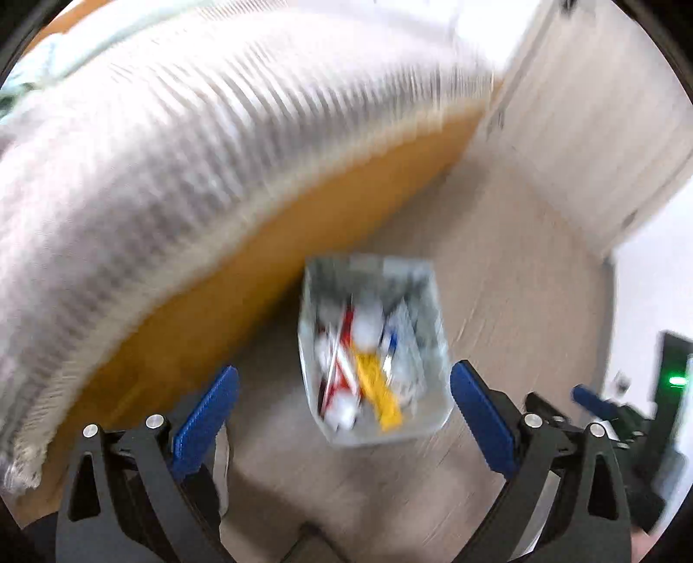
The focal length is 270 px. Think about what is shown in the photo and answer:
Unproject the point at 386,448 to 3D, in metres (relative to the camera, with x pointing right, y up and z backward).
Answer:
(0.090, -0.338, -0.500)

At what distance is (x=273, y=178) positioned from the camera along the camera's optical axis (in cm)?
19.3

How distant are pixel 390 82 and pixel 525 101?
1.072 metres

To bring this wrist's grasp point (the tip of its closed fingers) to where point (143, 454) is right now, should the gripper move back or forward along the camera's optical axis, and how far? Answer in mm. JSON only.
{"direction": "back", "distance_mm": 84}

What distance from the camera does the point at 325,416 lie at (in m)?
0.438

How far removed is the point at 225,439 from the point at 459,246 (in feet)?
2.584

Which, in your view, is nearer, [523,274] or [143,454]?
[143,454]

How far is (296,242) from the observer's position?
334 mm

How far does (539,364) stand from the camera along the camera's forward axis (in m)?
0.608

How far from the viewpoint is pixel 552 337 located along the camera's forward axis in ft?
2.132

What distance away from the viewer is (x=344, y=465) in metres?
0.475

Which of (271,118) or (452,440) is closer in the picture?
(271,118)

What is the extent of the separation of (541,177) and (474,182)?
41.0 centimetres

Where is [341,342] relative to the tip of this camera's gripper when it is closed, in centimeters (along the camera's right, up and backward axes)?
(-0.6, -6.2, -36.4)

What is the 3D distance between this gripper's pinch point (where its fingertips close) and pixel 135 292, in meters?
0.148

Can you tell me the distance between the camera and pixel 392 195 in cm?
50.9

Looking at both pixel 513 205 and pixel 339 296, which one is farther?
pixel 513 205

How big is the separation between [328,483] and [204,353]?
374 mm

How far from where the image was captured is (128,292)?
0.450 feet

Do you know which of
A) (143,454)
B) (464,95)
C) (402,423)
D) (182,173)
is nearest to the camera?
(143,454)

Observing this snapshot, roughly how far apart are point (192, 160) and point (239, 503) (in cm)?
61.8

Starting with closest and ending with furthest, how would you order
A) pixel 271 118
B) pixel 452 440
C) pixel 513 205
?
pixel 271 118 → pixel 452 440 → pixel 513 205

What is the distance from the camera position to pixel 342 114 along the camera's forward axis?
0.631 ft

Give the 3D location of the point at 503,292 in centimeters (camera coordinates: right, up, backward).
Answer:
(47.2, -0.7, -69.2)

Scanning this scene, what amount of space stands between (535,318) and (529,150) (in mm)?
784

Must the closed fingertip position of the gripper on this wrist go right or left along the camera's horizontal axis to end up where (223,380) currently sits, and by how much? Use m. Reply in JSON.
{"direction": "left", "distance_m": 0.048}

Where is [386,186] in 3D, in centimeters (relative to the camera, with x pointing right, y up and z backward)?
(7.2, 18.0, -43.3)
